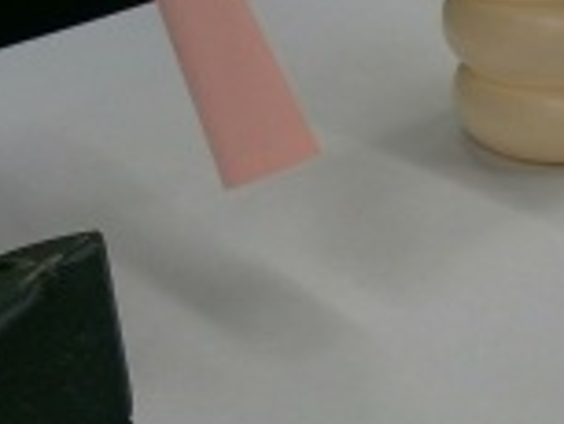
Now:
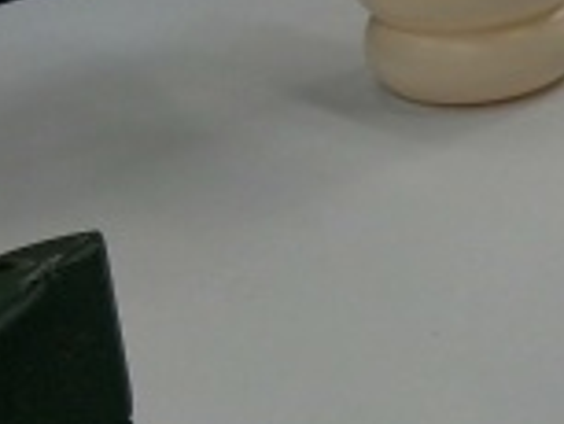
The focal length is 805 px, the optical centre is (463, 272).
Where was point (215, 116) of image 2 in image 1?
[290, 164]
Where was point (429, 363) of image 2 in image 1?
out of view
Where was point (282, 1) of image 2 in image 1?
[351, 34]
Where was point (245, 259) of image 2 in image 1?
[333, 340]
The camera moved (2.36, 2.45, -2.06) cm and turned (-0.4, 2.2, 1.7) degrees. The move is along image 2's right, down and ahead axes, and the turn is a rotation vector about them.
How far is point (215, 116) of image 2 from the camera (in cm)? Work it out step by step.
In image 1: (290, 164)
Lens distortion: small
Without the rotation = (290, 164) rotated by (0.4, -2.2, -1.7) degrees = (254, 163)
Shift in y = 163 - 116 = 47 px
Pixels from centre = 163 - 272 = -109 px
Depth = (focal length × move down - pixels from centre × move ahead) / shift = (805 × 2.45 - (-109) × (-2.06)) / 47 = (1972.25 - 224.54) / 47 = 1747.71 / 47 = 37.2 cm
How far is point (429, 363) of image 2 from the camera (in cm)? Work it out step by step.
In image 1: out of view, so can't triangulate
Depth ≈ 21.4 cm
